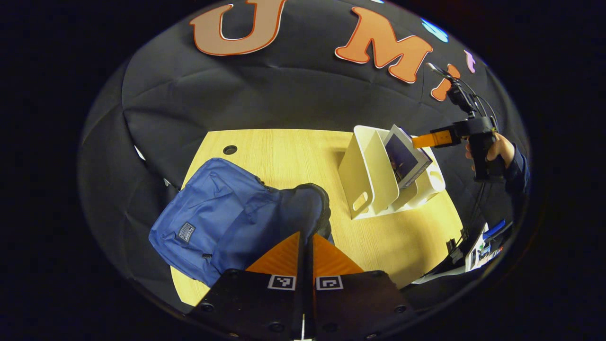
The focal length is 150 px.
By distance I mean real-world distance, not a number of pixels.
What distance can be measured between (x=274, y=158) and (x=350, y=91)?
0.42m

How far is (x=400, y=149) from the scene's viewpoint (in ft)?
1.23

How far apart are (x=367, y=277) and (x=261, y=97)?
0.60 metres

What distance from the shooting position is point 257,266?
81mm

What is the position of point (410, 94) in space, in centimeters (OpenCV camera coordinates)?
(50.0, -41.7, 47.6)

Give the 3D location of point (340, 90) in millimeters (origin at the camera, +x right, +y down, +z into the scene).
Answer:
(141, -355, 478)

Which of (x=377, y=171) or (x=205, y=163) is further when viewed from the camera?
(x=377, y=171)

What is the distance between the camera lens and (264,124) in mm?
619

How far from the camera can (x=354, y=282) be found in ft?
0.19

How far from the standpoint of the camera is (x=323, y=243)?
0.12 metres

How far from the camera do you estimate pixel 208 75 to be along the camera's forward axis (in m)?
0.33

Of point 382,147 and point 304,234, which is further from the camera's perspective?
point 382,147

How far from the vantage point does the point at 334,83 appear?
1.452 feet

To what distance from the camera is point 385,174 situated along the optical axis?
0.41m

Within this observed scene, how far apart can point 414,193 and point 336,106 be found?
0.47m

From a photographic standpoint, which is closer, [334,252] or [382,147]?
[334,252]

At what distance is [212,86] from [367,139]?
58.4 centimetres

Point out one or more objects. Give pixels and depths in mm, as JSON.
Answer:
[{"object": "book", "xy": [405, 158], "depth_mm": 361}, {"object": "white bookshelf", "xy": [364, 175], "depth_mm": 379}, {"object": "blue schoolbag", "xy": [213, 222], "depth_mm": 275}, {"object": "wooden table", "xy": [293, 156], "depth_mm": 583}]
